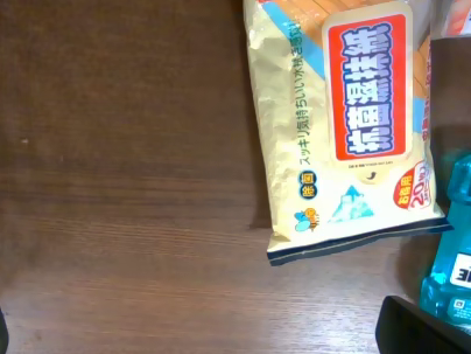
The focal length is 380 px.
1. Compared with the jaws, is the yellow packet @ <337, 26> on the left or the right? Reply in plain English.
Right, as far as I can tell.
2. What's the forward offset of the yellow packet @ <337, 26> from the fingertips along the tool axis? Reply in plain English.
The yellow packet @ <337, 26> is 0.179 meters ahead.
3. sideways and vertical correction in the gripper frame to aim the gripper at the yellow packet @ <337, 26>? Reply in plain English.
Move 0.088 meters to the right and 0.058 meters up.
